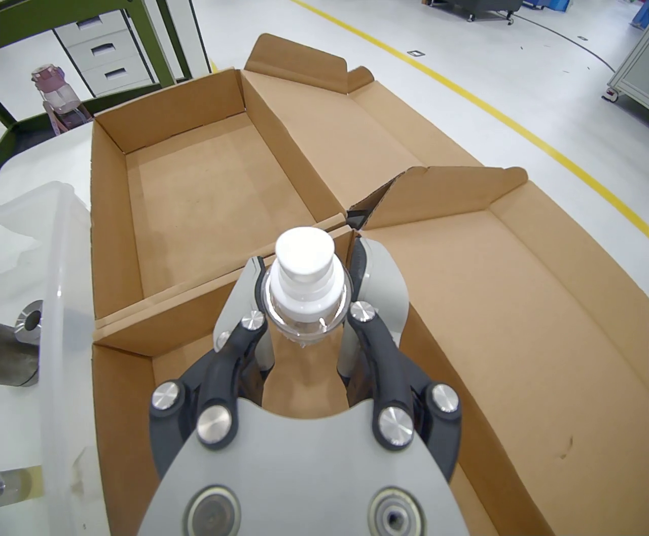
3D dist the point at x=363, y=84 to the point at x=377, y=388: 53 centimeters
d_depth(the point at x=424, y=81, the point at x=377, y=388): 158 centimeters
lens-to-point at x=363, y=84 distance: 45 centimeters
depth to the point at x=283, y=62: 37 centimeters
the point at x=430, y=155 distance to camera: 36 centimeters
camera-to-point at x=102, y=333 distance: 17 centimeters
lens-to-point at x=136, y=241 distance: 28 centimeters
